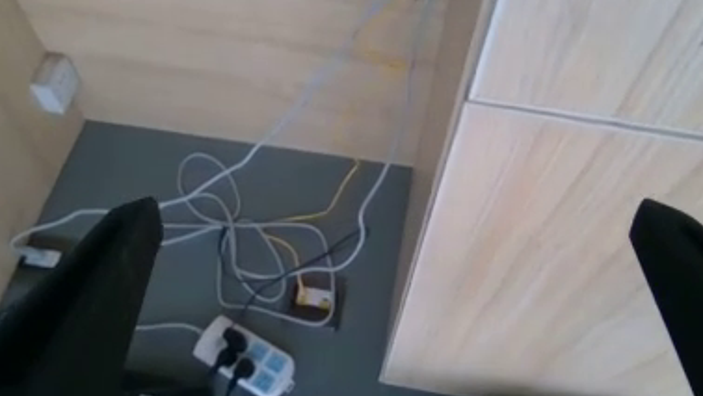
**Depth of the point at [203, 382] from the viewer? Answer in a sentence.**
It's 100.8 centimeters away.

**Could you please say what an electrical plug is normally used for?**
Connecting a device to mains power.

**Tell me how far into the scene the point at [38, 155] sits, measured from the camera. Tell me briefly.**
111.3 centimeters or so.

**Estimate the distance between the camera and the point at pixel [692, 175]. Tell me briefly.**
About 41.7 centimeters.

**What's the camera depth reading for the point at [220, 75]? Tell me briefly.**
About 108.9 centimeters from the camera.

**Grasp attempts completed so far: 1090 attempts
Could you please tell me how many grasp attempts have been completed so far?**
So far, 1090 grasp attempts have been completed.

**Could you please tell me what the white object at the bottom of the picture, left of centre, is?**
It is a white power strip with black plugs in it.

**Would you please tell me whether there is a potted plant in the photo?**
No, there is no potted plant in the photo.

